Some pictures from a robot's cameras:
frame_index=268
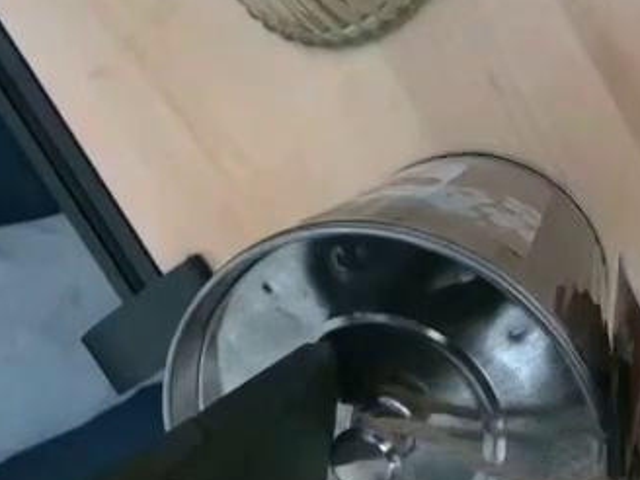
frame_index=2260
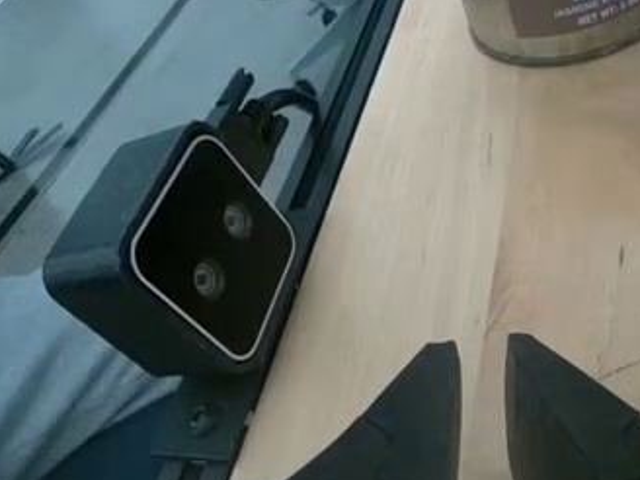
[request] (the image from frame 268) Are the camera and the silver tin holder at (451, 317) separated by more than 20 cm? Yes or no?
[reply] no
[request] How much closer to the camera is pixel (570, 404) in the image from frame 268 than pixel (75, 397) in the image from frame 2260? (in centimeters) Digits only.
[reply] 50.9
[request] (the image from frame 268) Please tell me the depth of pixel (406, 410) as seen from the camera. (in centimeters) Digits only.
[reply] 10.2
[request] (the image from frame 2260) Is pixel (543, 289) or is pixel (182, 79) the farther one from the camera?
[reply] pixel (182, 79)
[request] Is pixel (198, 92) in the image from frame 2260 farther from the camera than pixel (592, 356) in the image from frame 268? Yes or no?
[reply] yes
